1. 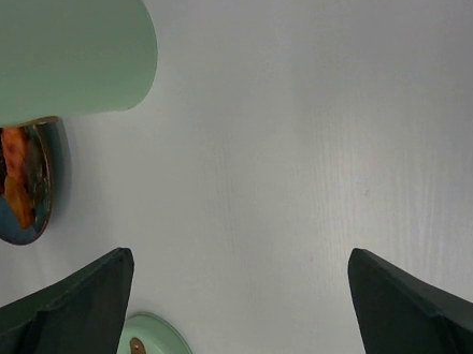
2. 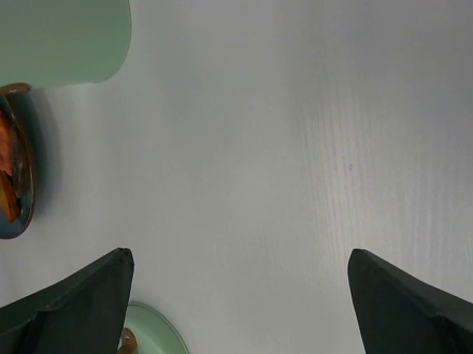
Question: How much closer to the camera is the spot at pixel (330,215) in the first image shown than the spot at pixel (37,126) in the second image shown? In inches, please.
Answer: 5.6 inches.

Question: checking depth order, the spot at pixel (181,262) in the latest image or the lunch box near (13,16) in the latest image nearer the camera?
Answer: The lunch box near (13,16) in the latest image.

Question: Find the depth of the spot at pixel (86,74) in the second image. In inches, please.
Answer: 13.1 inches.

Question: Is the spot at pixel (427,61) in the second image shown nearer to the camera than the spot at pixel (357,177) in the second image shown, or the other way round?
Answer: The spot at pixel (427,61) in the second image shown.

